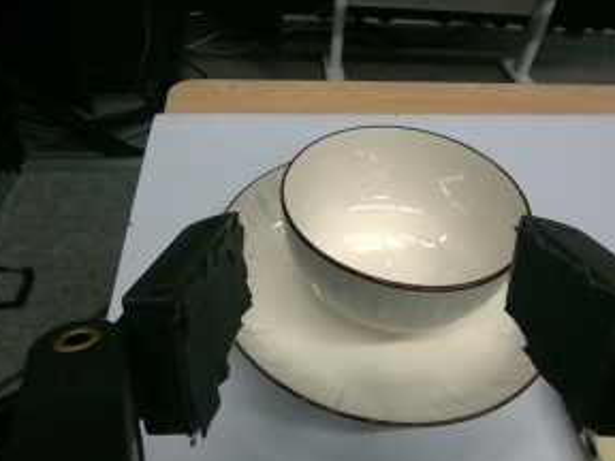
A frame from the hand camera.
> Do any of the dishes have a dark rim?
Yes, the dishes have thin dark brown rims.
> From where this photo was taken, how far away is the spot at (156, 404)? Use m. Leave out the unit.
0.07
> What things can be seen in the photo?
A bowl, a plate, a table with a white covering, black gripper fingers, cables and white metal legs in the background.
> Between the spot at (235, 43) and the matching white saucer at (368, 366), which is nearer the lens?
matching white saucer at (368, 366)
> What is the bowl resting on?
The bowl is resting on a plate.
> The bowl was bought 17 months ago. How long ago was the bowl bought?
The bowl was bought 17 months ago.
